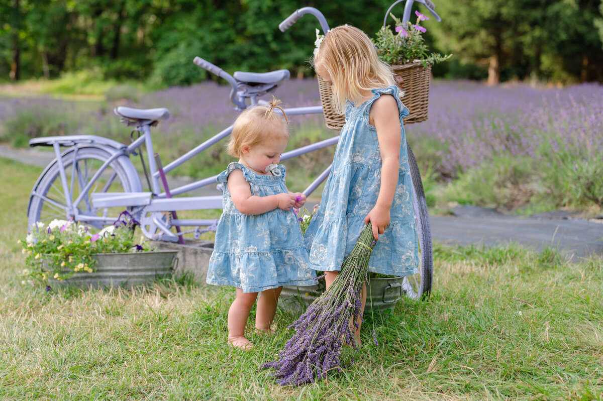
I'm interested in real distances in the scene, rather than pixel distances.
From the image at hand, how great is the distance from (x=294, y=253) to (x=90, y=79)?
22.8m

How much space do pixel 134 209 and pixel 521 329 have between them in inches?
92.2

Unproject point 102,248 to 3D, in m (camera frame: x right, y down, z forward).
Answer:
(-1.14, 0.27, 3.07)

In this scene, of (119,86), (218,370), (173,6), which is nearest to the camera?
(218,370)

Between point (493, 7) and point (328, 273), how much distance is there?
16.7 metres

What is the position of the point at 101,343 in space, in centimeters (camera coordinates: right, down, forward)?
(-86, 62, 232)

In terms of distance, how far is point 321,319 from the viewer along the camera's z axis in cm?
194

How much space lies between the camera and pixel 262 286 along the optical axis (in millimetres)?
2146

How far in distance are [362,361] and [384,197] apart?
65cm

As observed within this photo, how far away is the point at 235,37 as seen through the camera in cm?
1794

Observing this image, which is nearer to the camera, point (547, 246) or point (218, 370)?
point (218, 370)

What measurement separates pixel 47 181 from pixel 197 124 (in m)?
5.06

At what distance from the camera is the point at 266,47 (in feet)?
59.3

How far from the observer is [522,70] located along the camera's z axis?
24109 mm

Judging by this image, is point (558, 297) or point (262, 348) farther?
point (558, 297)

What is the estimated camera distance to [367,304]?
2.36 meters

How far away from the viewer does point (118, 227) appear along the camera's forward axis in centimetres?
330

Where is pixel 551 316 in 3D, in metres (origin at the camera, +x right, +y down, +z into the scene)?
(1.13, 0.53, 2.44)

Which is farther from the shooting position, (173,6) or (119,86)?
(173,6)

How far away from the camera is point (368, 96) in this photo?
2062 millimetres

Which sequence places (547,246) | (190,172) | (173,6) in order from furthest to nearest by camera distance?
1. (173,6)
2. (190,172)
3. (547,246)

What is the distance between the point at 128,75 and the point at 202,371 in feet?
75.8

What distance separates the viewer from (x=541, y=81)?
2061 centimetres
